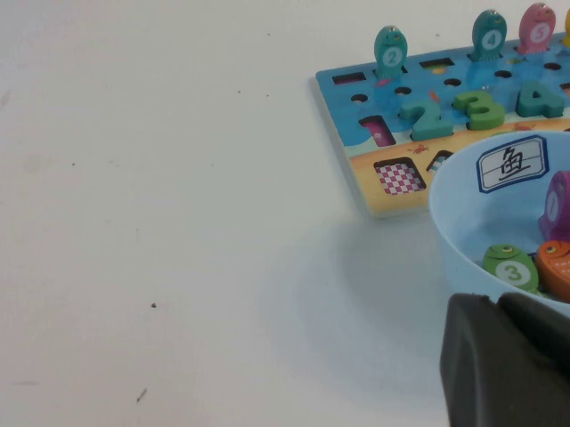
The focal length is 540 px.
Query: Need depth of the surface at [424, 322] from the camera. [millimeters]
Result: Around 288 millimeters.
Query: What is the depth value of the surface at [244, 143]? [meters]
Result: Around 0.429 meters.
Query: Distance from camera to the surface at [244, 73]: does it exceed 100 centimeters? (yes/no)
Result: no
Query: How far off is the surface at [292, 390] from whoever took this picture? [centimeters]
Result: Somewhere near 26.5 centimeters.
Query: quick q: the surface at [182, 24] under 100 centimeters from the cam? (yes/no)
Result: yes
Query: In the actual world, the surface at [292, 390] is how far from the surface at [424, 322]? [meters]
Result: ~0.079 meters
